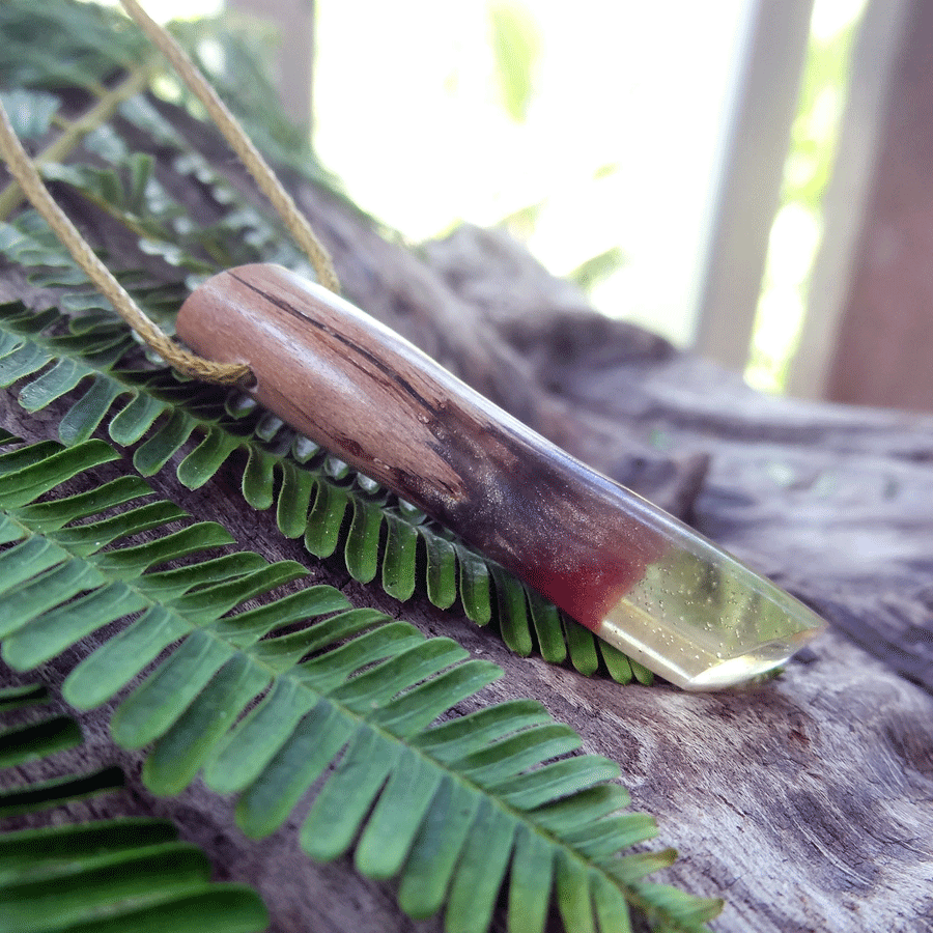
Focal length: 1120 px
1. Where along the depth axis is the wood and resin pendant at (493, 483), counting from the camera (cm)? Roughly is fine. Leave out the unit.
9
